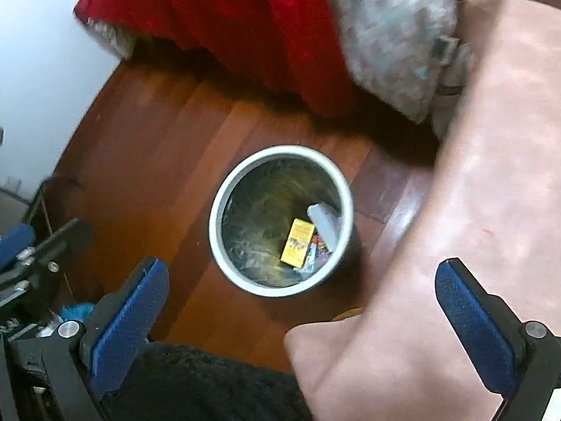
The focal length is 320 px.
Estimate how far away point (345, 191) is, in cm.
47.6
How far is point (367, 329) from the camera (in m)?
0.245
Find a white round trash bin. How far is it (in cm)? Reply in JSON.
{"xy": [270, 191], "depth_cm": 63.1}
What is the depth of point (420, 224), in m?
0.272
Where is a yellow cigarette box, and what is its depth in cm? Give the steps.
Position in the image: (302, 231)
Endpoints: (290, 265), (305, 221)
Apparent size = sqrt((305 - 290)^2 + (265 - 221)^2) = 46 px
Real size: about 10.4 cm
Depth = focal length * real size / apparent size = 320 * 10.4 / 46 = 72.3 cm
